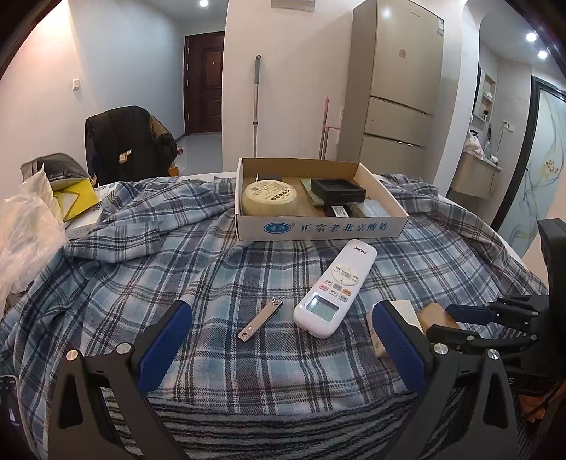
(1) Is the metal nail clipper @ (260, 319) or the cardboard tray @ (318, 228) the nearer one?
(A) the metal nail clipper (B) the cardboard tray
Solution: A
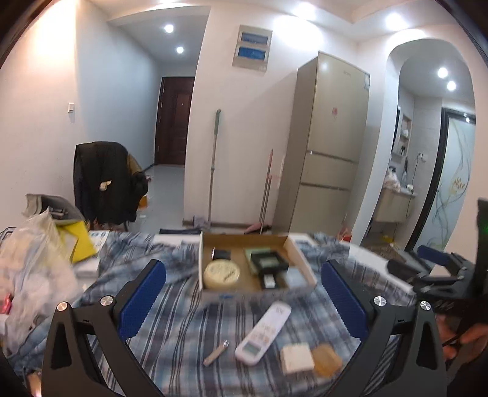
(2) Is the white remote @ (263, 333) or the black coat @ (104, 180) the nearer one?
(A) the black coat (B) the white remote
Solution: B
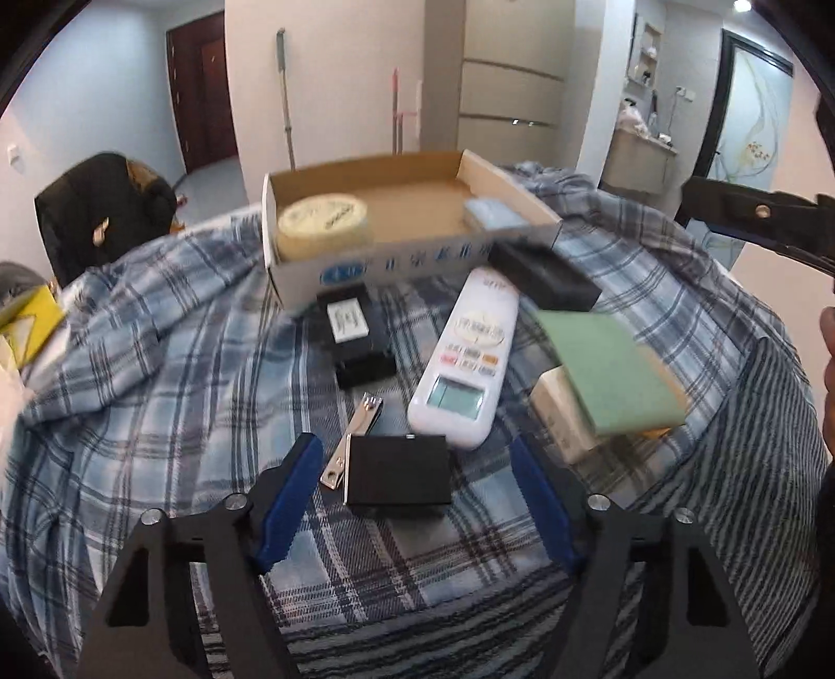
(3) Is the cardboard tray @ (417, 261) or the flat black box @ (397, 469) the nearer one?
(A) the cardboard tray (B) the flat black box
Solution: B
